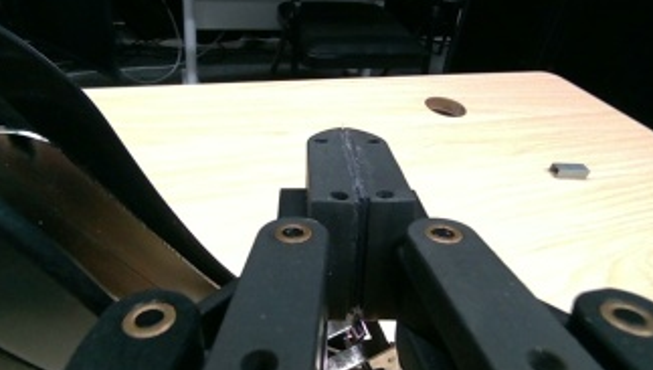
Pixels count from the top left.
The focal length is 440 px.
Depth check: which is nearer the camera, the point at (502, 45) or the point at (172, 49)? -> The closer one is the point at (502, 45).
From where this photo was taken, how far away is the point at (187, 134)? Give it in meters. -> Its depth is about 0.41 meters.
Depth of the point at (320, 1) from the viewer? Give it in meters. -> Looks like 1.48 meters.
how far the point at (320, 1) from the point at (187, 134)
Give it in meters. -> About 1.23 meters.
